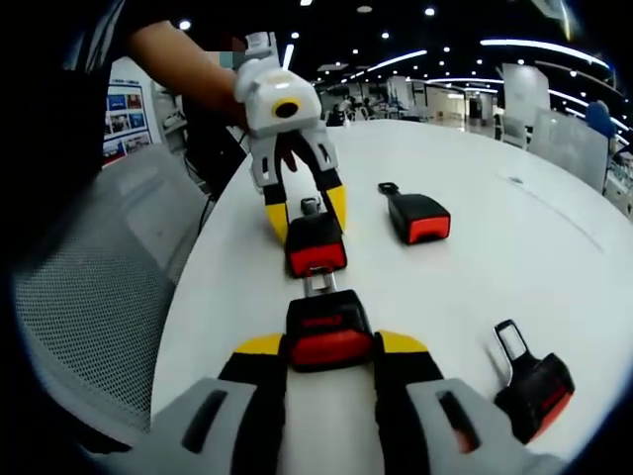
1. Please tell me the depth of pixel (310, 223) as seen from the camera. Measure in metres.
I'd estimate 0.20 metres.
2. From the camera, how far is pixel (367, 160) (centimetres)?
Maybe 45 centimetres.
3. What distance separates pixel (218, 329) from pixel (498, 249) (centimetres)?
I'd say 27 centimetres.
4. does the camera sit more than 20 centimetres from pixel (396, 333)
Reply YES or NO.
NO
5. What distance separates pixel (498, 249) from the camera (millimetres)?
That's 160 millimetres.
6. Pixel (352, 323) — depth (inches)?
4 inches, roughly.
